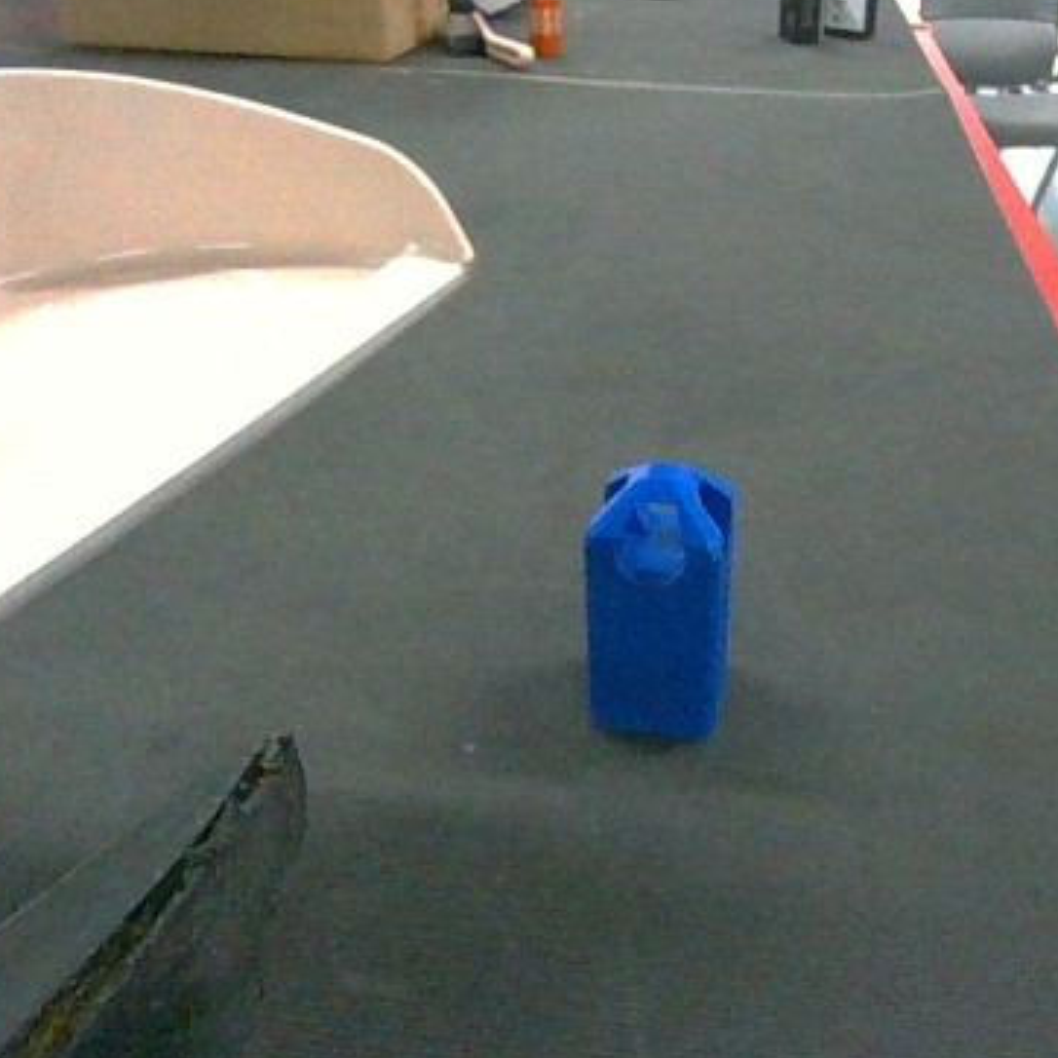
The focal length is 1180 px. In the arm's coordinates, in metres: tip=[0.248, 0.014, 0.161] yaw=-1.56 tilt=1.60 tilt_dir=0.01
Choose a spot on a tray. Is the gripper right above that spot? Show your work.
Tray: at (21, 352)
Going straight down, the gripper lands: below the picture
Error right in the picture: about -0.201 m
Error up in the picture: about 0.234 m
Picture right, in the arm's axes = (cos(yaw), sin(yaw)) = (cos(-1.56), sin(-1.56)) = (0.011, -1.000)
Picture up, in the arm's axes = (-sin(yaw), cos(yaw)) = (1.000, 0.011)
Move = error right * picture right + error up * picture up = -0.201 * (0.011, -1.000) + 0.234 * (1.000, 0.011) = (0.232, 0.204) m
New position = tip + move = (0.248, 0.014) + (0.232, 0.204) = (0.480, 0.218) m
Length of the move = sqrt(0.232^2 + 0.204^2) = 0.309 m
Lined up (within 0.02 m)? 0.309 >= 0.02, so no
